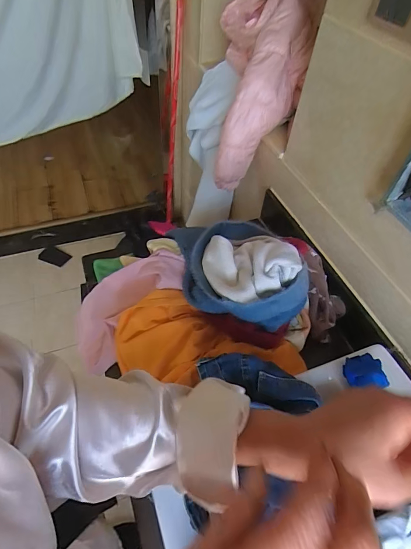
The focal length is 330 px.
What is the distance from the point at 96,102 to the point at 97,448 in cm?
130.2

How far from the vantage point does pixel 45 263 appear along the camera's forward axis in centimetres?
162.2

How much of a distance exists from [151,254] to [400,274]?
1.552 feet

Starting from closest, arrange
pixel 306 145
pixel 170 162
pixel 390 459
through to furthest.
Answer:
pixel 390 459, pixel 306 145, pixel 170 162

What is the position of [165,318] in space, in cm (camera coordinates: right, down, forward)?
(-7.9, 8.7, 66.4)

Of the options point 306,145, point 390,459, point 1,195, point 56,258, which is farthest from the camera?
point 1,195

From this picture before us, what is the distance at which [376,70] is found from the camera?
50.8 centimetres

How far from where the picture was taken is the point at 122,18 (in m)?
0.770

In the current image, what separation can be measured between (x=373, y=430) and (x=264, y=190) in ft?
2.459

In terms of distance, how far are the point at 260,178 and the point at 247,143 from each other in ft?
0.373

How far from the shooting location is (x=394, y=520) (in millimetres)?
390

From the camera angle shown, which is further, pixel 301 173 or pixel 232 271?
pixel 301 173

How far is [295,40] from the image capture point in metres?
0.729

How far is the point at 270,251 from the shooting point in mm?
560

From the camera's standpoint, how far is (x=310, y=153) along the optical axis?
72.2cm

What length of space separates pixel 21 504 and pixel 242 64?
0.895 meters

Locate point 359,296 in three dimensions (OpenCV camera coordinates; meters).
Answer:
(0.311, 0.045, 0.669)

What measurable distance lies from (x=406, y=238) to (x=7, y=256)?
165.1 cm

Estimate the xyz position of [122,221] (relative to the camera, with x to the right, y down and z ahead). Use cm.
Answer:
(-42.9, -27.8, 173.8)

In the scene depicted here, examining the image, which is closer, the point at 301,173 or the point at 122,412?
the point at 122,412

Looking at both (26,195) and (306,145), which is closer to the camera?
(306,145)

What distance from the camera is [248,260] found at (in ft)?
1.941

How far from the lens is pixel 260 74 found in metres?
0.704
